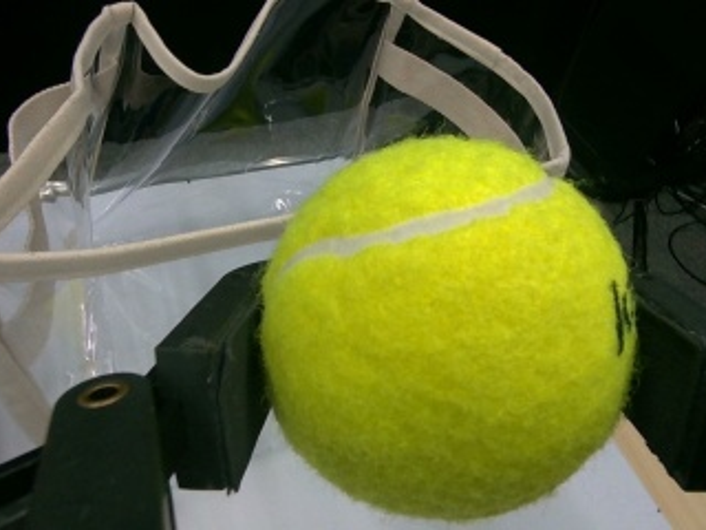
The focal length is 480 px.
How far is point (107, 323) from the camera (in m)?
0.350
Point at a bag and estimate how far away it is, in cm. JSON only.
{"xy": [120, 215], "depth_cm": 40.7}
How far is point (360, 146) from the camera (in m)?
0.409
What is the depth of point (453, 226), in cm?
6.7
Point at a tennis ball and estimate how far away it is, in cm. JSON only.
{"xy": [451, 336], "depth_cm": 6.4}
